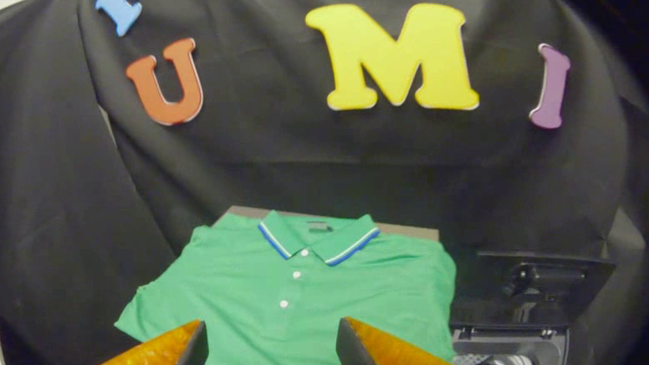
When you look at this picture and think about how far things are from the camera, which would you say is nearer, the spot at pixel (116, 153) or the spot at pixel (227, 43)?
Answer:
the spot at pixel (227, 43)
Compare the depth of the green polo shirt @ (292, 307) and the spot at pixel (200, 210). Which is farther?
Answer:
the spot at pixel (200, 210)
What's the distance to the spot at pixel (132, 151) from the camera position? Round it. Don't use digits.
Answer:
seventy-nine centimetres
